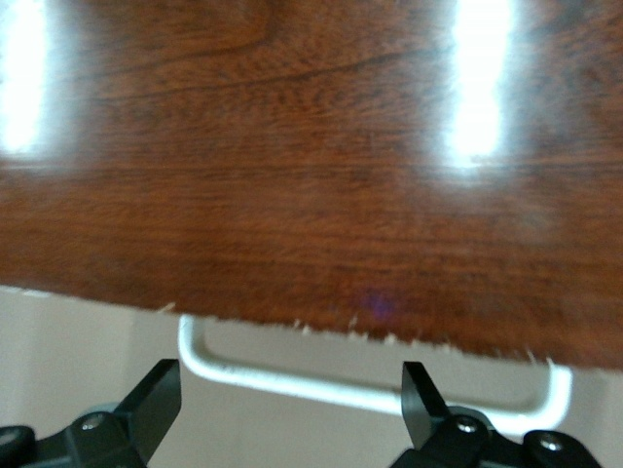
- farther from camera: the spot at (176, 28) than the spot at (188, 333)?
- no
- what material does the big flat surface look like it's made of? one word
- wood
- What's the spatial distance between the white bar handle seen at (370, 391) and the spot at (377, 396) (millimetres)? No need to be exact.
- Estimated: 4 mm.
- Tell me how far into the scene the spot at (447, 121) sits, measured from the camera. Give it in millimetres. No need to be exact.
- Roughly 109 mm.
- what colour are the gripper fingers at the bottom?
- black
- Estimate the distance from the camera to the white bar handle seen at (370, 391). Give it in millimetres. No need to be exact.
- It's about 164 mm away.
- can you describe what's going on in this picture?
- a glossy reddish-brown wood-grain surface with a rough, chipped edge fills the top of the view, with two bright light reflections on it. below it there's a white bar-shaped handle against a pale background. two black gripper fingers with screws poke in from the bottom.
